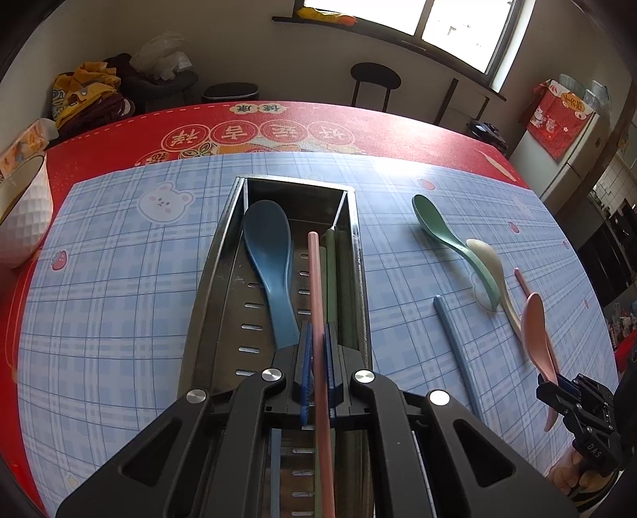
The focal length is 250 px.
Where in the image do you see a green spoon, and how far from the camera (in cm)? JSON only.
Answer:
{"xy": [446, 235], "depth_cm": 23.0}

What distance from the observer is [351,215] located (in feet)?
0.577

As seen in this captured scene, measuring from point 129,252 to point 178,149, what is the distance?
16.7 centimetres

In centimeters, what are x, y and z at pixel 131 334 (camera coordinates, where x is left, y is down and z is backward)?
(13.2, 4.9, -13.3)

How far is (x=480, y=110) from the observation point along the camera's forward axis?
3.680 ft

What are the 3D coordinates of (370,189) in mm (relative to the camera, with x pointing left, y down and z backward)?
(-62, -86, -266)

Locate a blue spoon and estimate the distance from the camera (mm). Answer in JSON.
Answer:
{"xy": [269, 271], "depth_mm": 169}

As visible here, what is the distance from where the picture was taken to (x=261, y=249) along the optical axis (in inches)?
7.05

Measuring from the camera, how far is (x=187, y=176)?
229mm

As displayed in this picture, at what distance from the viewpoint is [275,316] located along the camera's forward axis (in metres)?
0.146

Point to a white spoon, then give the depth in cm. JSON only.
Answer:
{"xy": [492, 271], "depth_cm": 21.6}

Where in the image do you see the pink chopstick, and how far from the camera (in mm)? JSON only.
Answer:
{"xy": [317, 295], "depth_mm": 134}

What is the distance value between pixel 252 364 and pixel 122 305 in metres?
0.112

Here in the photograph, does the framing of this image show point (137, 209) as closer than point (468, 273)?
Yes

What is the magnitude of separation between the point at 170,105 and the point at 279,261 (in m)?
1.014

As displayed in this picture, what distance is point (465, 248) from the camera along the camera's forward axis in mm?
217

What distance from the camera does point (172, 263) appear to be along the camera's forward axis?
0.171 meters

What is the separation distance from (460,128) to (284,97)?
1144mm

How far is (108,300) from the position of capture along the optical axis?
0.461 ft

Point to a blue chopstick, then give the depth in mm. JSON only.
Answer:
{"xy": [458, 351], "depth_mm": 167}

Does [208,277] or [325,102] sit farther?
[325,102]

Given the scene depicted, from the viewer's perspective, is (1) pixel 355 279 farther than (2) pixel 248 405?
Yes

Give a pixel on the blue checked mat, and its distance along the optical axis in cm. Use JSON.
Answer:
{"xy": [120, 279], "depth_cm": 15.2}
